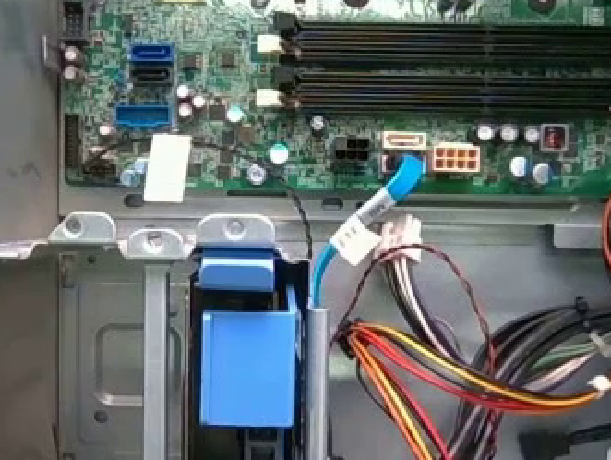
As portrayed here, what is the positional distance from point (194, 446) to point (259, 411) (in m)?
0.018

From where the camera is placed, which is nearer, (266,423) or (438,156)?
(266,423)

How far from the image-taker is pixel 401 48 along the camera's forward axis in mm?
302

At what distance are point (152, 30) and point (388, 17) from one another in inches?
3.82

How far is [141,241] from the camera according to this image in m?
0.161

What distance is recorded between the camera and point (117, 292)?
12.40 inches

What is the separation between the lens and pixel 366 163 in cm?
30.6

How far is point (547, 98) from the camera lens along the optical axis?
306mm

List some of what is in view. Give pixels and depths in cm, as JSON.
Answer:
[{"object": "disk", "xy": [250, 364], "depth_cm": 16.4}]

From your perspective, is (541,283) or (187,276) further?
(541,283)

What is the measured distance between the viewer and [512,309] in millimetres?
323

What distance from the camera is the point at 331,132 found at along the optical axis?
305 millimetres

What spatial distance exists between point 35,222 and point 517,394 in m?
0.189

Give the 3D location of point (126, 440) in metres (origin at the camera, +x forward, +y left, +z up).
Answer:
(0.317, 0.080, -0.094)

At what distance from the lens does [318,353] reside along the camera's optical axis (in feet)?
0.579

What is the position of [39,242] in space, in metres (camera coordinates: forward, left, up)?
(0.164, 0.061, -0.003)

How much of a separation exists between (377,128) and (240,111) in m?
0.056

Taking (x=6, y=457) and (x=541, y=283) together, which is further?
(x=541, y=283)
